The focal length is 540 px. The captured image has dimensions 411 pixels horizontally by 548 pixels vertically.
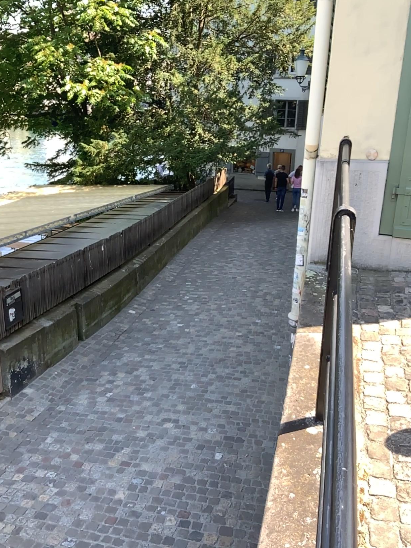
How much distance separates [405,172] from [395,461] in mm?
2199

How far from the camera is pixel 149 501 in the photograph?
4266 millimetres

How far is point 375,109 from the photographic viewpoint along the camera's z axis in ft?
11.9

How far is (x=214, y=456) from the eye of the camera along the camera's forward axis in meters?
4.84

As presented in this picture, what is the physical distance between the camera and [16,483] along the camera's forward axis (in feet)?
14.7

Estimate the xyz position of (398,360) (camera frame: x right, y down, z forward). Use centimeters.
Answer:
(99, 45, 276)

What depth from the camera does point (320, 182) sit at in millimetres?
4003

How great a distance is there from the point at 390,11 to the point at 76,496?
421cm

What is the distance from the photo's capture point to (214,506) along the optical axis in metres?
4.20

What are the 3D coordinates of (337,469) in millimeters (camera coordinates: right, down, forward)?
(203, 300, 828)

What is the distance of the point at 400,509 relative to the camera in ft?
6.24

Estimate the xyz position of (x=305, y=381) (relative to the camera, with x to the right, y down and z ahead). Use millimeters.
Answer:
(453, 486, 2445)

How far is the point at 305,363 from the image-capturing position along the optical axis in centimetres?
252

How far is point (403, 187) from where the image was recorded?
3.70 m

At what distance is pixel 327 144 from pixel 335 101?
0.29 m
